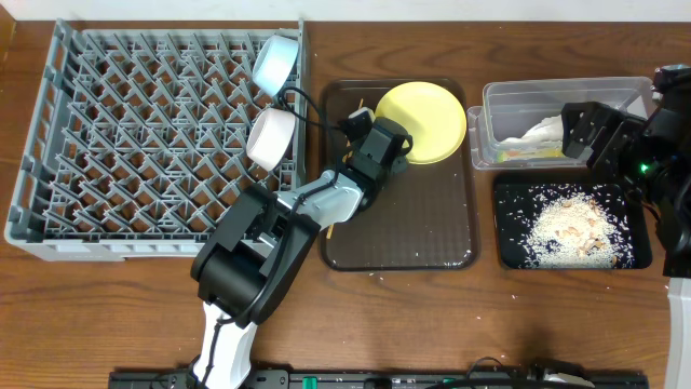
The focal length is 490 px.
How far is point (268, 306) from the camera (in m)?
0.509
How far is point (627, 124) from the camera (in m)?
0.519
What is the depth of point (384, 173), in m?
0.809
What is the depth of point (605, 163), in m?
0.544
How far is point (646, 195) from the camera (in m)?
0.506
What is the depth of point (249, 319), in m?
0.508
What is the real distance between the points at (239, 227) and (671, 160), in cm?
43.9
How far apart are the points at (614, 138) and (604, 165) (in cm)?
3.3
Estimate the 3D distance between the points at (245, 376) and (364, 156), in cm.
36.1
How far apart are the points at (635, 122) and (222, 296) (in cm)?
47.0
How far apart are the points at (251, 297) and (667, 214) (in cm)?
39.4
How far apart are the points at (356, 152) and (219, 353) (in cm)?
34.2
